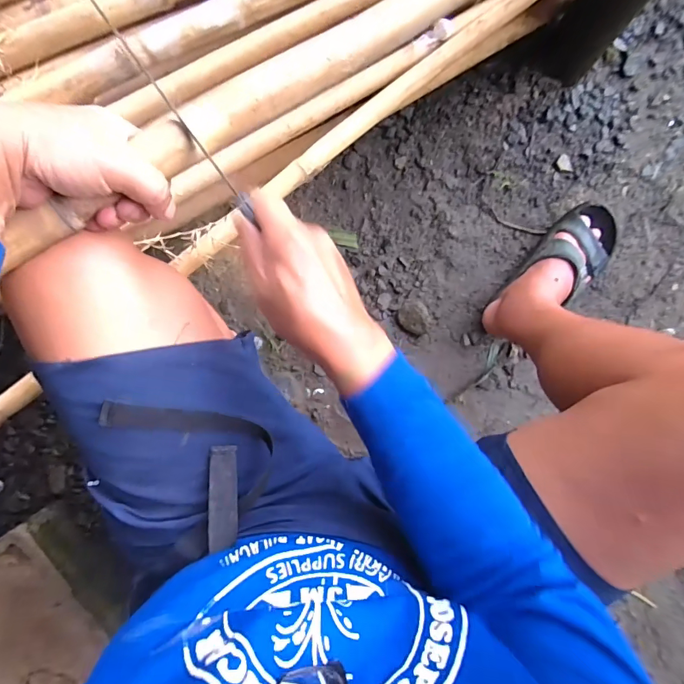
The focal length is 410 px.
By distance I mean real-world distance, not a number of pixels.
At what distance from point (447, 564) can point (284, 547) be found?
0.427ft

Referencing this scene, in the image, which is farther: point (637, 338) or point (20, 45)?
point (20, 45)

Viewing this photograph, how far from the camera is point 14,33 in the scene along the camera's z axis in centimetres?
45.4

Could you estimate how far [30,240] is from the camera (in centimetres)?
31.2

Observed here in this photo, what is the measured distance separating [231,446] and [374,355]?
18.0 centimetres

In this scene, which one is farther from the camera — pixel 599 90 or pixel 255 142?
pixel 599 90

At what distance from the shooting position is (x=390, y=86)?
21.87 inches

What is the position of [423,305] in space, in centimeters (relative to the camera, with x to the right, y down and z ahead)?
(14.5, -6.4, 73.5)

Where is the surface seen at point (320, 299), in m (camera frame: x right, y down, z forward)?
(-0.016, -0.031, 0.302)

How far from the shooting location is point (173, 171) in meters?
0.336

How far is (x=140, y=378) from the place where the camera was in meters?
0.354

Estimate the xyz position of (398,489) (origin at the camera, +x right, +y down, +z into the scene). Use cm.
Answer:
(4.4, 11.3, 31.6)

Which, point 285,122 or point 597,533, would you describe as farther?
point 285,122

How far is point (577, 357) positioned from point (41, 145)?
51.1 centimetres

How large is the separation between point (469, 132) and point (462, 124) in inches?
0.75

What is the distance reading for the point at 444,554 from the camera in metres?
0.292

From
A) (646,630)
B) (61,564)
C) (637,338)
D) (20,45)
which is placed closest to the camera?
(637,338)

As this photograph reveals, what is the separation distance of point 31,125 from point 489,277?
675 millimetres

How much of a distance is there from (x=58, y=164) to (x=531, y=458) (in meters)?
0.458

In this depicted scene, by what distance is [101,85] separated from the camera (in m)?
0.472

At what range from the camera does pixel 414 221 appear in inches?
29.57

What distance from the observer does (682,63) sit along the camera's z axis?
28.88 inches

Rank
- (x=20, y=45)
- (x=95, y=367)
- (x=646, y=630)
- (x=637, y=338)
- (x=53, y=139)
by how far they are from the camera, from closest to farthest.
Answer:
(x=53, y=139), (x=95, y=367), (x=637, y=338), (x=20, y=45), (x=646, y=630)
